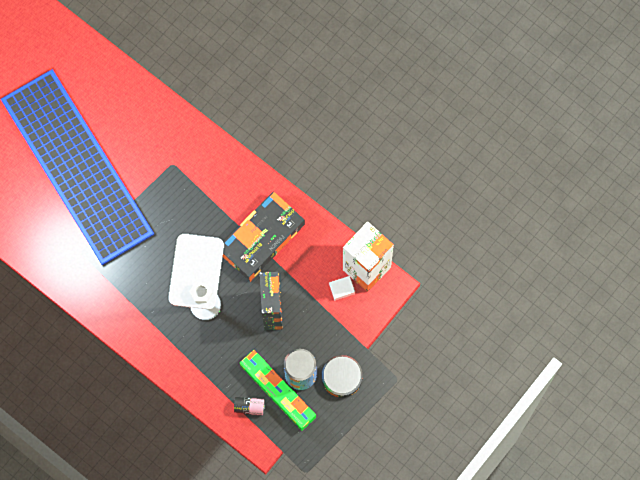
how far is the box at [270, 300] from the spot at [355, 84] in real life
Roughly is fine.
1.4 meters
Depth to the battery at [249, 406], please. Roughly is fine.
4.3 meters
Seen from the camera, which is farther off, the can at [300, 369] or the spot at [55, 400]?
The spot at [55, 400]
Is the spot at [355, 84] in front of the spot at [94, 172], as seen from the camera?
No
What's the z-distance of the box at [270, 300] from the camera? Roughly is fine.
4.2 meters
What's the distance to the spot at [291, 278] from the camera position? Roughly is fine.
4.4 meters
